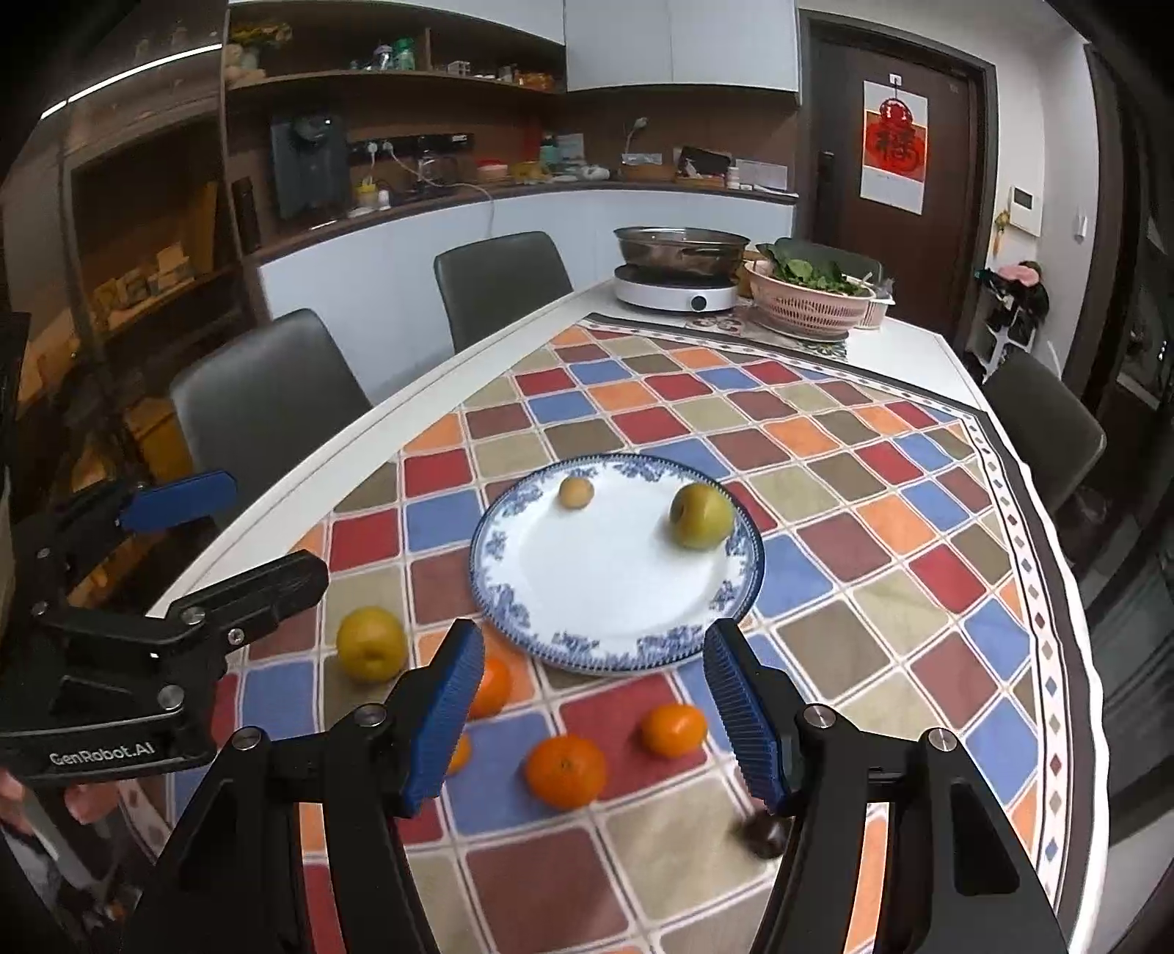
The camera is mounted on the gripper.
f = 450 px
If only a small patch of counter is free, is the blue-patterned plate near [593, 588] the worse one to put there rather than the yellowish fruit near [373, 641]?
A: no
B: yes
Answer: B
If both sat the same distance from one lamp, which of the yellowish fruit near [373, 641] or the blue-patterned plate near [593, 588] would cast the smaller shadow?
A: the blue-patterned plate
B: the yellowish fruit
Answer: B
